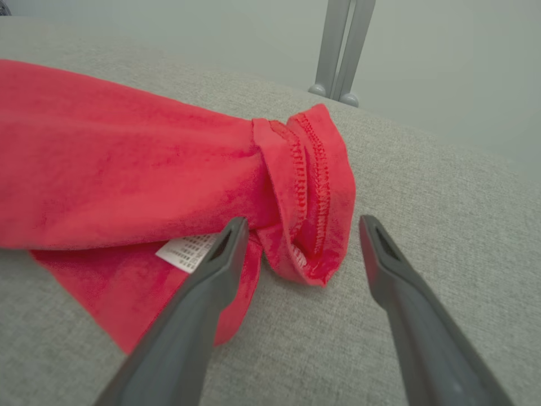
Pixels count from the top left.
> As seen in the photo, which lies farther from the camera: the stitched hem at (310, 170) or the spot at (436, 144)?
the spot at (436, 144)
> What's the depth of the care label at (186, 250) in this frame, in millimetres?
approx. 135 millimeters
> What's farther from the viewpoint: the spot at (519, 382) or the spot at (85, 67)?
the spot at (85, 67)
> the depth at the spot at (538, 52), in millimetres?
approx. 372 millimeters
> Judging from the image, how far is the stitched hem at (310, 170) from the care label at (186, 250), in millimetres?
approx. 69 millimeters
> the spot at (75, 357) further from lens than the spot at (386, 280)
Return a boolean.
true
